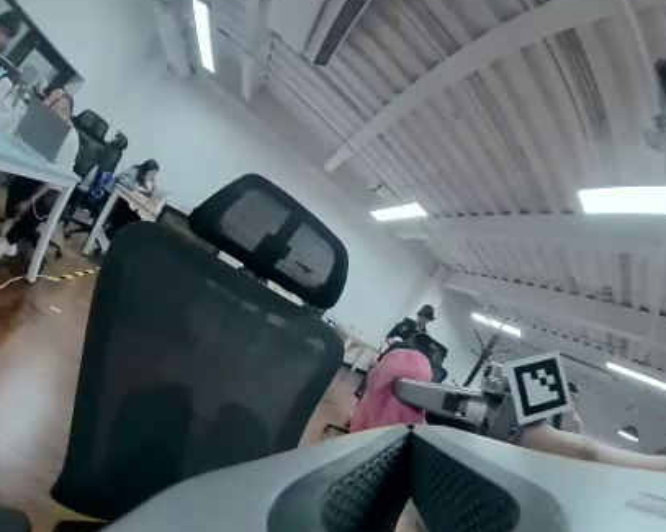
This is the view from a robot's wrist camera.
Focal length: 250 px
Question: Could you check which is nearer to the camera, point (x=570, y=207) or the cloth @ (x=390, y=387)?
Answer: the cloth @ (x=390, y=387)

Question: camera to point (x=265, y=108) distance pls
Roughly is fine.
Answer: about 3.7 metres

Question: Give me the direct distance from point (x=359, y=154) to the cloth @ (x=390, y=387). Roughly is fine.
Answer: about 3.5 metres

